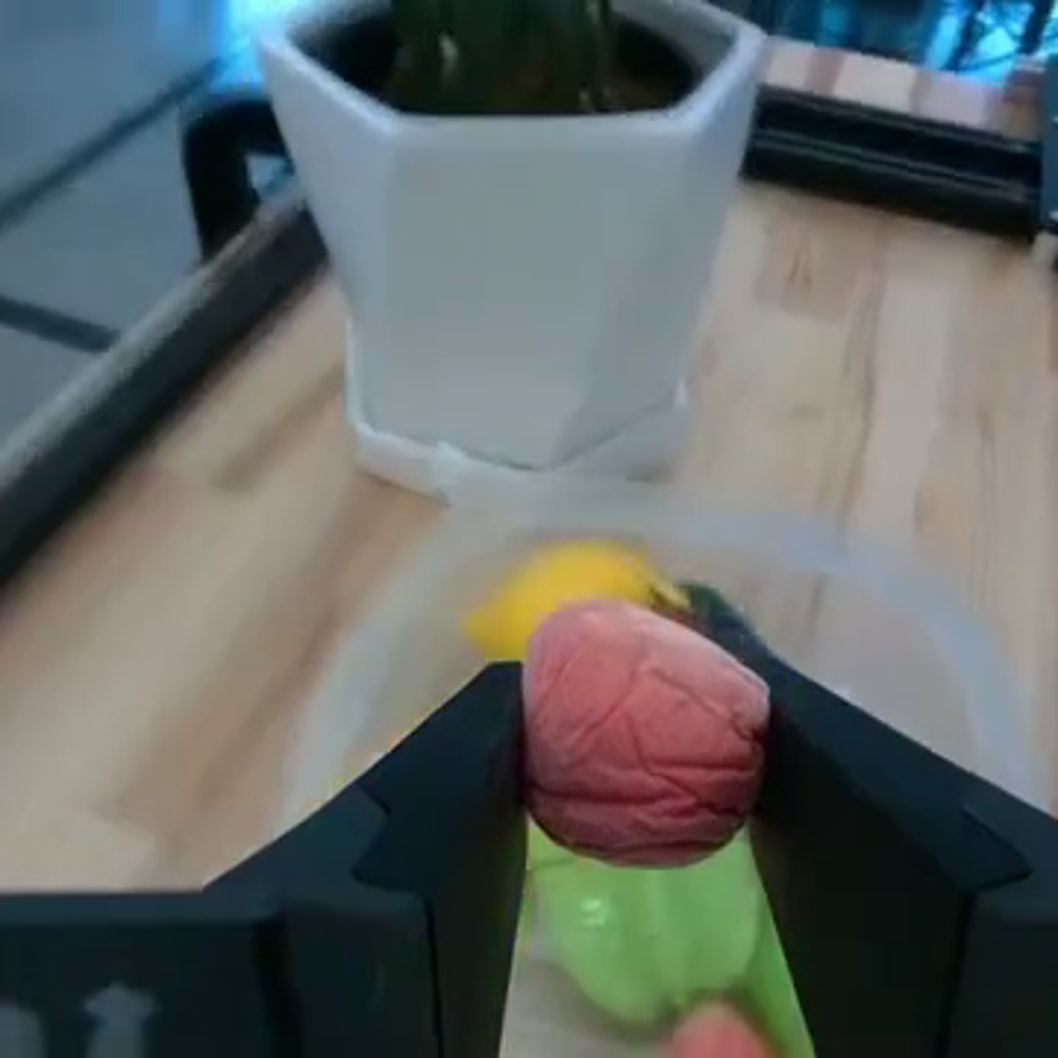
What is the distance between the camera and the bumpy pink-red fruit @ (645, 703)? approximately 8.7 cm
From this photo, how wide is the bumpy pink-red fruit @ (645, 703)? approximately 2.2 cm
